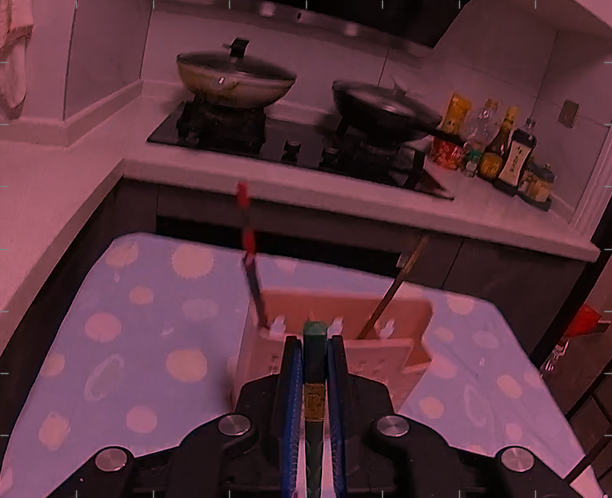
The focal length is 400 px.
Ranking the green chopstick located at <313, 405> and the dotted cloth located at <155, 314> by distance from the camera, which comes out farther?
the dotted cloth
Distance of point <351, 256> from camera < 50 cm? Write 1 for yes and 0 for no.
0
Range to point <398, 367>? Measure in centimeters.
36 cm
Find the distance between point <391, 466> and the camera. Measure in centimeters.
7 cm
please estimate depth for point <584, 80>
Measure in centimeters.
108 cm
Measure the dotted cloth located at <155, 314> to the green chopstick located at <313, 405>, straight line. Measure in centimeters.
41 cm
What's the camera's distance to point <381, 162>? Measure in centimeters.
107 cm
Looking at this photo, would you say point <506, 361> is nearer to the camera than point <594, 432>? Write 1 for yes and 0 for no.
1
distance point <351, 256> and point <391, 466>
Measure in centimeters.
86 cm
